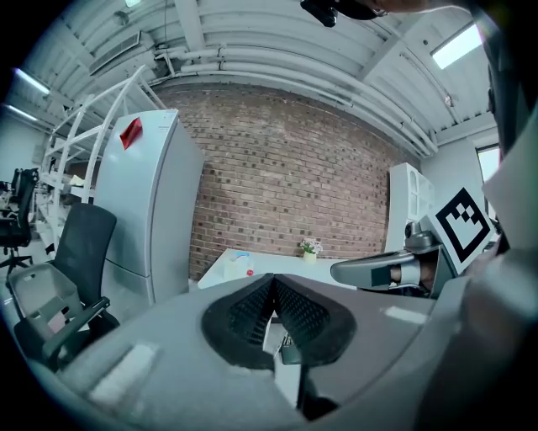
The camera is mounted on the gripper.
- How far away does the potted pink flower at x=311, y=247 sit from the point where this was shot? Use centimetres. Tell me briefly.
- The range from the camera to the potted pink flower at x=311, y=247 is 97.3cm.
